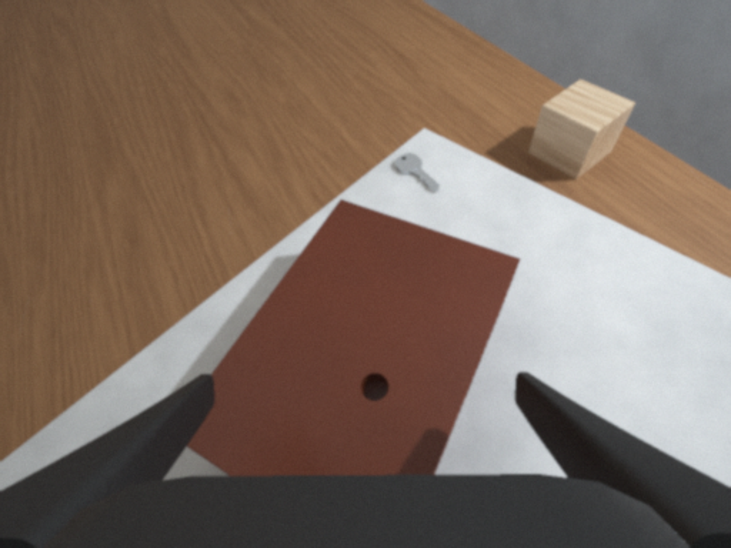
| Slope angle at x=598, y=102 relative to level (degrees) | 0 |
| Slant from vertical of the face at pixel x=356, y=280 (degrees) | 90 |
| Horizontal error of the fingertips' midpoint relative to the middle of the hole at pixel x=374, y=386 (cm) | 1.1 |
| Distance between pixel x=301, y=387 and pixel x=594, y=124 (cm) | 24.9 |
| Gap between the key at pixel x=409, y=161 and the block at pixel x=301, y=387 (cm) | 7.1 |
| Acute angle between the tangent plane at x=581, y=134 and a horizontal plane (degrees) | 89 |
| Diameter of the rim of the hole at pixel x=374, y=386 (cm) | 1.2 |
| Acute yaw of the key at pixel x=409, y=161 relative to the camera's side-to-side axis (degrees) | 58 |
